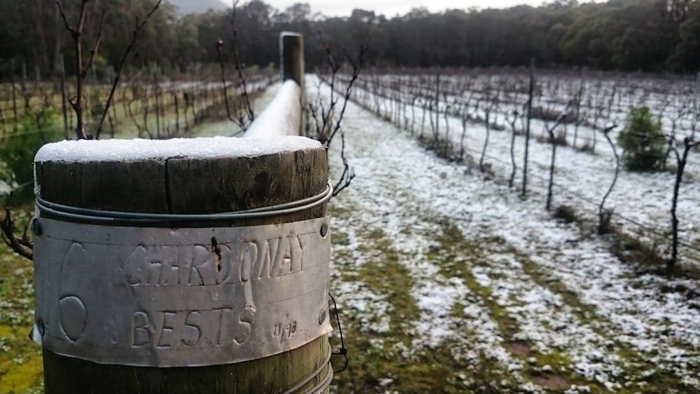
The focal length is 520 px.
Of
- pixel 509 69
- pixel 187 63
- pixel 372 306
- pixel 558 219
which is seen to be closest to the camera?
pixel 372 306

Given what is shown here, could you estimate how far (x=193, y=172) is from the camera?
742 millimetres

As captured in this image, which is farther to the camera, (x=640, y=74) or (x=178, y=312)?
(x=640, y=74)

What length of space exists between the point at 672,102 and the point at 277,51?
3596 cm

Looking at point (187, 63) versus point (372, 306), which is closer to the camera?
point (372, 306)

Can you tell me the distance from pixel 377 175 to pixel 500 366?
6.19 metres

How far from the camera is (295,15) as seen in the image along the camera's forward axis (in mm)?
73062

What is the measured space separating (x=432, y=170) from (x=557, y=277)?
16.3 ft

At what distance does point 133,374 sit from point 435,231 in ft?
19.4

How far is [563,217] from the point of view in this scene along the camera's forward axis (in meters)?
6.92

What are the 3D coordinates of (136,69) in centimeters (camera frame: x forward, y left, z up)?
(2391, 979, 582)

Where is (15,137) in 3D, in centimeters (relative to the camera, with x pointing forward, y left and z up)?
(689, 442, 78)

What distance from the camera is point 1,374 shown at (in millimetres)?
3400

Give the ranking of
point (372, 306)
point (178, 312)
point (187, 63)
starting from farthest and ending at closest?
point (187, 63), point (372, 306), point (178, 312)

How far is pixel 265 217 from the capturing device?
0.77 metres

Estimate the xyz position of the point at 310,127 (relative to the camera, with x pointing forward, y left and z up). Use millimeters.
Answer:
(9078, 688, 1199)

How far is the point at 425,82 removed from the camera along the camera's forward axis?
34.6m

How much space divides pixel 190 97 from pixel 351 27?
4481cm

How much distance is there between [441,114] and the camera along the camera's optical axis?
19.3m

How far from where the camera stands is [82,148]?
2.53 ft

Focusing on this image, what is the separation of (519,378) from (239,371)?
10.3 ft

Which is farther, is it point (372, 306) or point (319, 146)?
point (372, 306)

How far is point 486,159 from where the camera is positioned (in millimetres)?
10930
